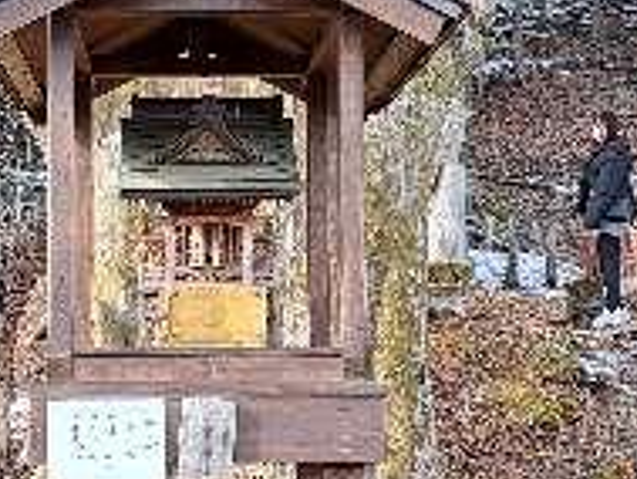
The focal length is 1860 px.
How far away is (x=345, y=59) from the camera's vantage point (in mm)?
3926

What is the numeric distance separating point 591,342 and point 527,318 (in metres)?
1.39

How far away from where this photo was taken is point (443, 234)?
1733 cm

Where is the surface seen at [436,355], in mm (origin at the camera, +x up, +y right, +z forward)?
(-704, 711, 11364)

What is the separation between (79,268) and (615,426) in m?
6.09

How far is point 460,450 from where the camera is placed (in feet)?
29.5

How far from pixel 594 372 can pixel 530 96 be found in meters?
19.3

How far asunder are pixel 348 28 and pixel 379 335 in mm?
1962

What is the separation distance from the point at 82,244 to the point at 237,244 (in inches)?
15.5

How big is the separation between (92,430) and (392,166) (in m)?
2.35

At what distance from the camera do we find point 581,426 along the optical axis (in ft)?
31.6

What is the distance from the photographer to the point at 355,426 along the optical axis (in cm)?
383

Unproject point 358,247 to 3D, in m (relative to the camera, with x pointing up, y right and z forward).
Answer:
(-0.02, 0.08, 3.93)

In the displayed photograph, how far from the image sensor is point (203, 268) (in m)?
4.08

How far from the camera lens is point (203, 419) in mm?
3695

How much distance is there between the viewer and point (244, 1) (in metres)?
3.89

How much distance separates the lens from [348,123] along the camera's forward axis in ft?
12.9

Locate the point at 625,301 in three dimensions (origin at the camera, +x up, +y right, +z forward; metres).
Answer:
(-0.48, 2.36, 14.53)
